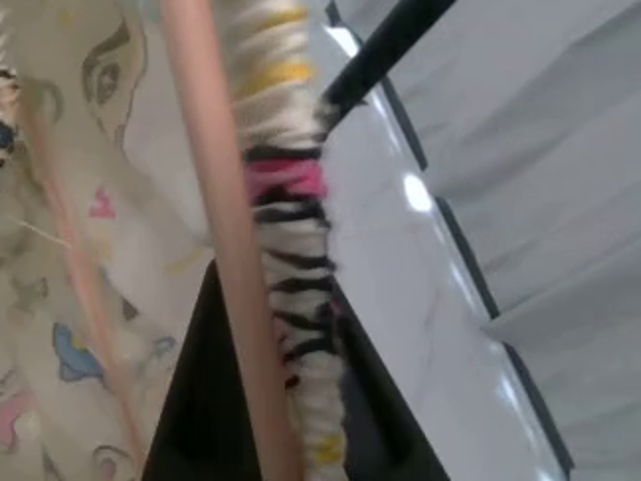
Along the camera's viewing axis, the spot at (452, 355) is 1.5 m out.
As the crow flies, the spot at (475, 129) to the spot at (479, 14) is 0.3 m.
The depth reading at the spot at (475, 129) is 1.6 m.
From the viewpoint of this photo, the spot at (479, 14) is 1.6 m away.
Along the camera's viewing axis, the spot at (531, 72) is 1.5 m out.
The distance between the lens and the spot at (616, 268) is 1.4 m.
